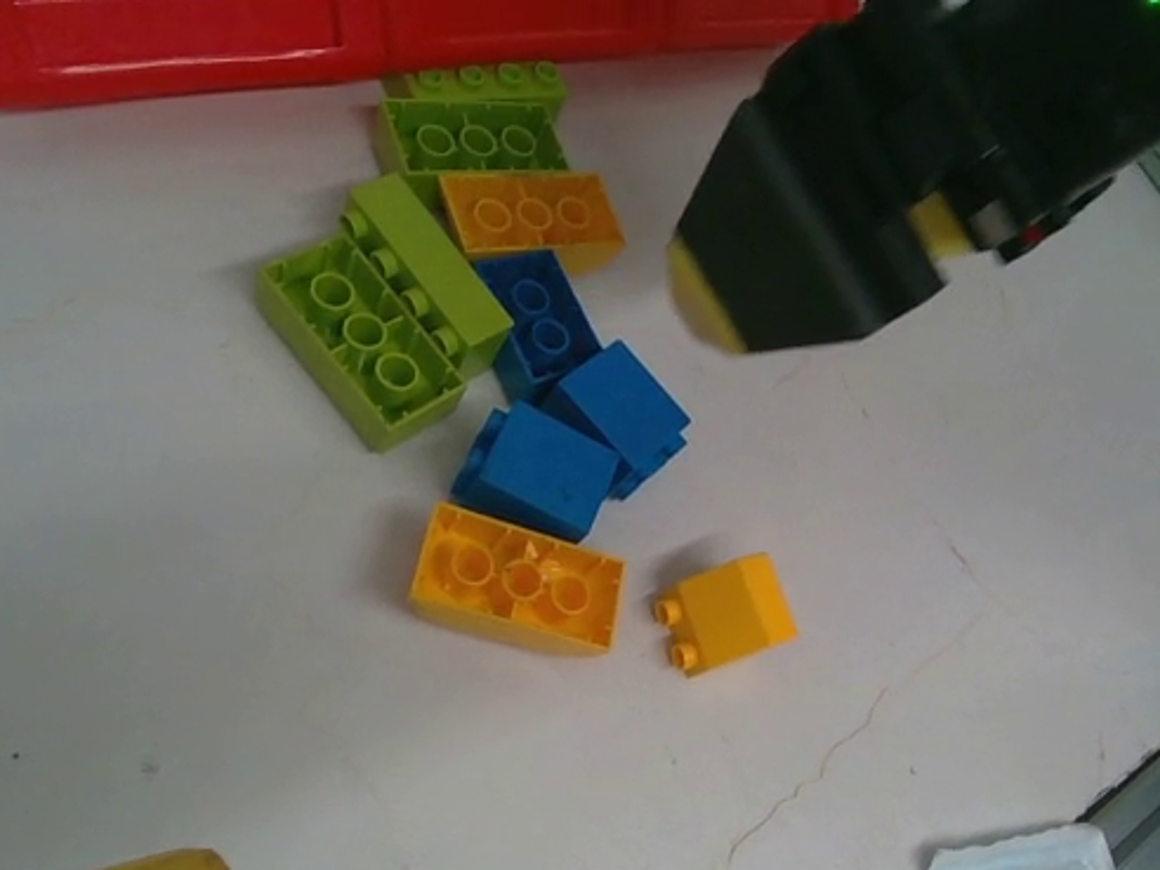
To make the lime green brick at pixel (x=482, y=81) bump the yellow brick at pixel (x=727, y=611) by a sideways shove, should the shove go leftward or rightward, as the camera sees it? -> Rightward
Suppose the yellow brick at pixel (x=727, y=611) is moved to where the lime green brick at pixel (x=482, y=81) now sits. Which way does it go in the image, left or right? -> Left
